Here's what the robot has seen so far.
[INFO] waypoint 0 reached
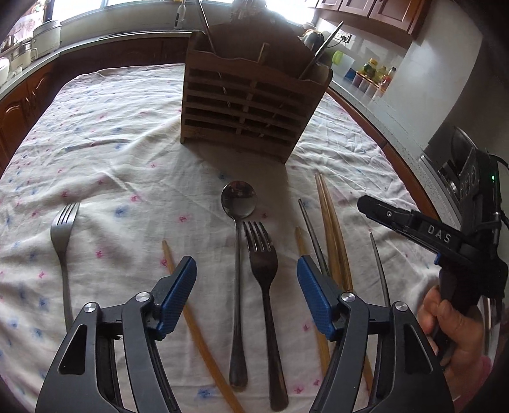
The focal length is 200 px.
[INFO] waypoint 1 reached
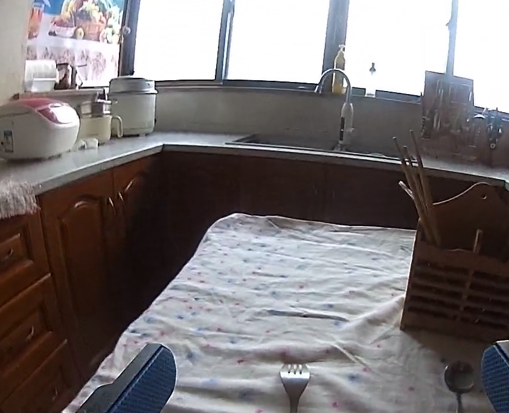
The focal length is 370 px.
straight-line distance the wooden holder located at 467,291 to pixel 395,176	1058 mm
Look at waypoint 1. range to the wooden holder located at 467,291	367 mm
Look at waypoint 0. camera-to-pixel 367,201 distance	165 mm
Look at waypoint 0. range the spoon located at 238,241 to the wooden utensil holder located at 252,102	144 mm
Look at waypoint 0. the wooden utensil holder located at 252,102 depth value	187 mm
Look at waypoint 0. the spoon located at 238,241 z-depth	170 mm
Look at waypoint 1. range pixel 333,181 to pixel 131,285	913 mm
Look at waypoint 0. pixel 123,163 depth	182 mm
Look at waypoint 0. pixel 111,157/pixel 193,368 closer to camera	pixel 193,368
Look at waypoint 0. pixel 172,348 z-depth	106 mm
